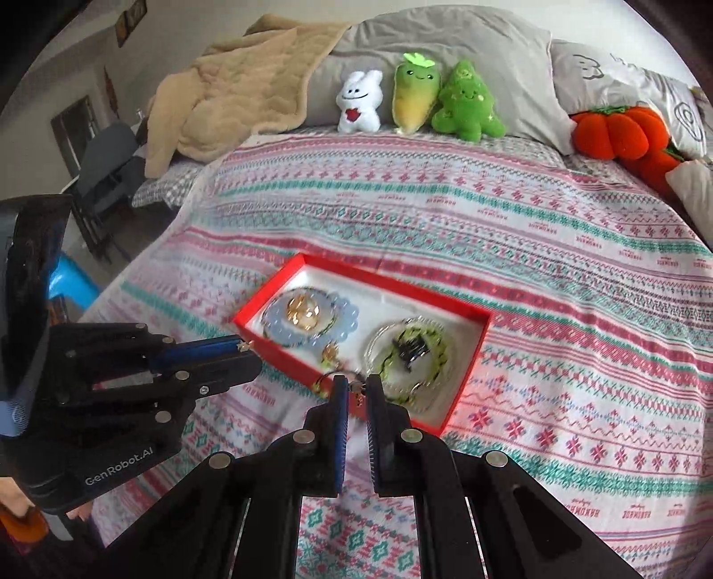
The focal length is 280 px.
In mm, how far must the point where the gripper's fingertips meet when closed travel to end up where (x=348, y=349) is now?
71

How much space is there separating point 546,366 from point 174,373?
0.26 m

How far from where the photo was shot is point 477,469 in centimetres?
6.6

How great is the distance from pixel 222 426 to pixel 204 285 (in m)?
0.18

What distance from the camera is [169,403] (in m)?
0.09

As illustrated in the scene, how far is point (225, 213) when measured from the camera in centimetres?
43.5

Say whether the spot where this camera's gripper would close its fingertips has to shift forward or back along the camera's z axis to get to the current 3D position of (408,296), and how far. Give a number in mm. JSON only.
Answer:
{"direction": "forward", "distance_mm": 81}

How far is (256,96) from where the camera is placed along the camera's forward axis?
64.9cm

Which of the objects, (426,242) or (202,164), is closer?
(426,242)

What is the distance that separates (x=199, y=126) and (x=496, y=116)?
3.094 feet

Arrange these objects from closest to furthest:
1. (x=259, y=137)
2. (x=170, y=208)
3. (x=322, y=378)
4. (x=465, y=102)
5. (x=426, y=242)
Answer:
(x=322, y=378), (x=426, y=242), (x=465, y=102), (x=259, y=137), (x=170, y=208)

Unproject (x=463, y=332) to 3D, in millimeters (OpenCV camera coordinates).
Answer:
(75, 13, 185)

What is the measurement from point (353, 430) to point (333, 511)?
6.5 cm

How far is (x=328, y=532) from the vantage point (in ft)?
0.48

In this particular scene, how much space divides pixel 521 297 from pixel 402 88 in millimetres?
550

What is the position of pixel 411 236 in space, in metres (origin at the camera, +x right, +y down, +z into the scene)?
(0.060, -0.085, 0.291)

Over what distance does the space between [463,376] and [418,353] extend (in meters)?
0.03

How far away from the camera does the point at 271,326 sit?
217 mm

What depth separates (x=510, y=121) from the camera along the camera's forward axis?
1.538 feet

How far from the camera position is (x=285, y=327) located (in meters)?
0.21

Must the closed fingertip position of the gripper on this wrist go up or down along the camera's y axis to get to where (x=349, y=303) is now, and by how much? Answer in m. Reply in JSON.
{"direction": "up", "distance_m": 0.044}

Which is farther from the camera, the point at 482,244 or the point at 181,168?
the point at 181,168

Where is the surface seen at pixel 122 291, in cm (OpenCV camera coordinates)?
(-43.7, -4.1, 37.0)

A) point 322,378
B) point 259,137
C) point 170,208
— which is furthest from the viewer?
point 170,208

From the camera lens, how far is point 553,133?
45.7 centimetres

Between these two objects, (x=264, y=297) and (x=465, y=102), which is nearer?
(x=264, y=297)

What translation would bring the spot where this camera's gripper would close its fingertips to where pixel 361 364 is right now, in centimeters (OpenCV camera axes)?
(0.2, 0.0, 6.1)
